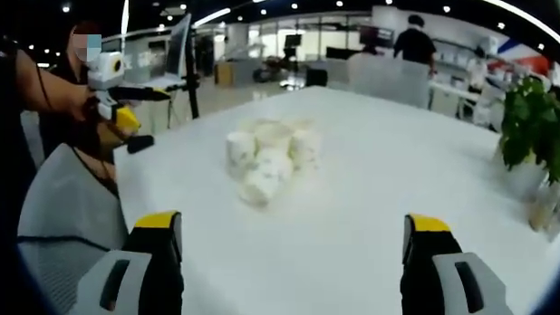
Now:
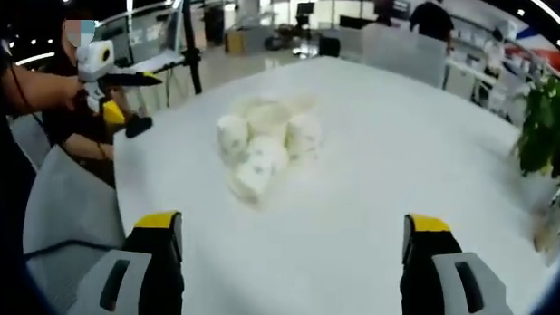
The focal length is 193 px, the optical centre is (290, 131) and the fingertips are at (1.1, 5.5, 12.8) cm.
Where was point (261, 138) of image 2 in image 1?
[268, 149]
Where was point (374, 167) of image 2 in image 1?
[369, 177]
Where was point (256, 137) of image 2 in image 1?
[263, 149]
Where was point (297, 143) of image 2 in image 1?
[300, 155]
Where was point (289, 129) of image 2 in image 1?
[292, 143]
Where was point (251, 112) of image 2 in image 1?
[257, 128]
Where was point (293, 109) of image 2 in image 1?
[293, 127]
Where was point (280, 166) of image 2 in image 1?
[286, 174]
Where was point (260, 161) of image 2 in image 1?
[269, 169]
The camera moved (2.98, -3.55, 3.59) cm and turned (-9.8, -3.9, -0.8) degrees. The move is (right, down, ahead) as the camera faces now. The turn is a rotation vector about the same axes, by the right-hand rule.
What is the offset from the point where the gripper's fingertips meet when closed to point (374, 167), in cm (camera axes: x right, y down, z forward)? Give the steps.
Same point in image 1: (369, 177)
Lens distortion: small
Without the rotation = (369, 177) rotated by (9.8, 3.9, 0.8) degrees = (382, 145)
Shift in y = 145 - 167 = -22 px
Pixels from centre = 145 - 131 = 14 px
Depth = (focal length * move down - pixels from centre * move ahead) / shift = (193 * (-3.55) - 14 * 3.59) / (-22) = (-685.15 - 50.26) / (-22) = -735.41 / (-22) = 33.4 cm
Right of the camera ~ 16.0 cm
Down from the camera ~ 6.9 cm
Offset = (right, down, depth) - fingertips = (16.0, 6.9, 33.4) - (1.1, 5.5, 12.8) = (14.9, 1.4, 20.6) cm
Would the fingertips close on that exact spot? no
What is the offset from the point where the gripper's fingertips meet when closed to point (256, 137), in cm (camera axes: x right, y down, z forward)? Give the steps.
Same point in image 1: (263, 149)
Lens distortion: small
Without the rotation = (263, 149) rotated by (9.8, 3.9, 0.8) degrees = (276, 116)
Shift in y = 116 - 137 = -21 px
Pixels from centre = 116 - 131 = -15 px
Depth = (focal length * move down - pixels from centre * move ahead) / shift = (193 * (-3.55) - (-15) * 3.59) / (-21) = (-685.15 - (-53.85)) / (-21) = -631.3 / (-21) = 30.1 cm
Right of the camera = (x - centre x) * depth / focal length = (256 - 290) * 30.1 / 193 = -5.3 cm
Down from the camera = (y - centre y) * depth / focal length = (137 - 131) * 30.1 / 193 = 0.9 cm
Offset = (right, down, depth) - fingertips = (-5.3, 0.9, 30.1) - (1.1, 5.5, 12.8) = (-6.4, -4.6, 17.3) cm
Would the fingertips close on that exact spot? no
